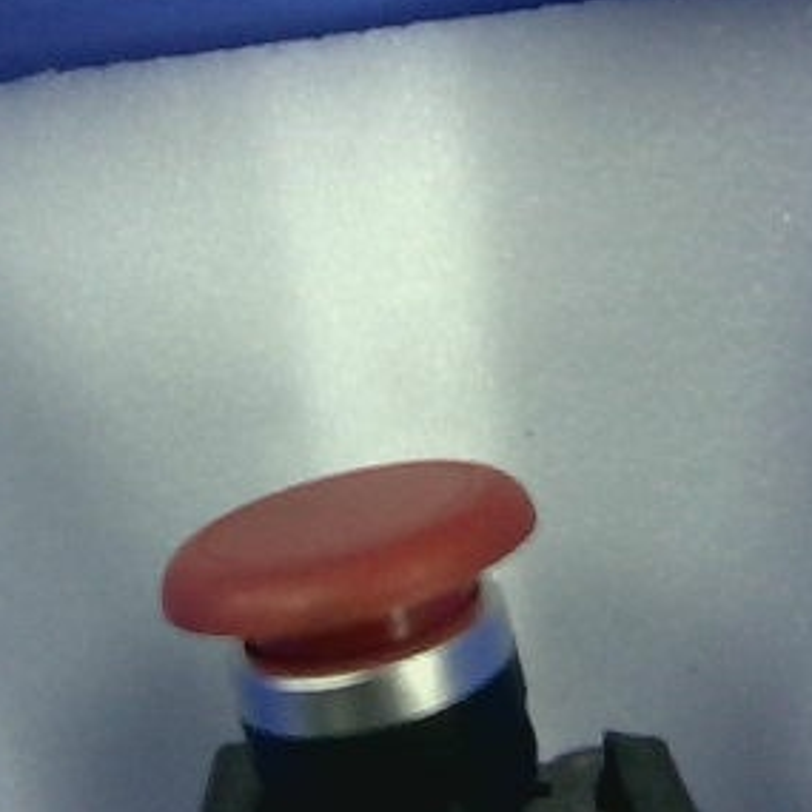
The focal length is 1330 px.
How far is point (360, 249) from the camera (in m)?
0.171
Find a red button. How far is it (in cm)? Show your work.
Location: (349, 571)
Endpoints: (163, 607), (529, 533)
Size in pixels = √((529 - 163)² + (607 - 533)²) = 373 px
Actual size ≈ 4.0 cm
Distance from the camera = focal length × actual size / size in pixels = 1330 × 4.0 / 373 = 14.3 cm
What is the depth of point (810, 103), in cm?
16.6
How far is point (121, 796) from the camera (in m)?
0.180
